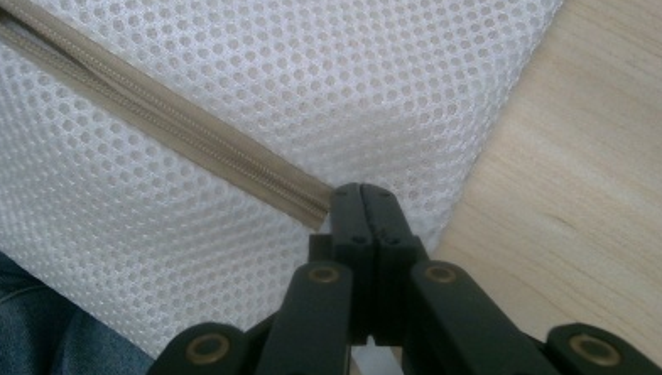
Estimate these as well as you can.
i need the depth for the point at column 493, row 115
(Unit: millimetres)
Approximately 105 mm.

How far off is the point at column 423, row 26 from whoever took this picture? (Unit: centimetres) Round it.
About 10 cm from the camera.

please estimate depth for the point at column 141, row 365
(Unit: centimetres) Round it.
I'd say 18 cm.

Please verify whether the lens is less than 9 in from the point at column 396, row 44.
yes

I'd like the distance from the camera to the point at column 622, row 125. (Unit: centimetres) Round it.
I'd say 11 cm.

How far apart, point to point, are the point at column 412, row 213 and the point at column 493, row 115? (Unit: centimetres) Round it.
4 cm or so.

